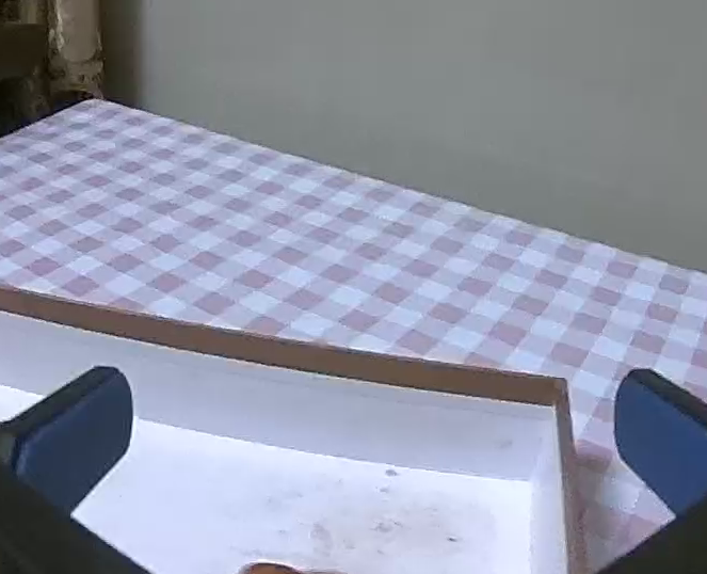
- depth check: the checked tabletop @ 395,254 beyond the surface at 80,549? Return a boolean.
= True
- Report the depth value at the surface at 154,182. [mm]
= 474
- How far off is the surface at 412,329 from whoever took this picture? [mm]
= 355
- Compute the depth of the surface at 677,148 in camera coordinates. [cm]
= 42.9
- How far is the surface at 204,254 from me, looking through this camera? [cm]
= 40.1
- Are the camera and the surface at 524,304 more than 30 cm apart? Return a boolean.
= True
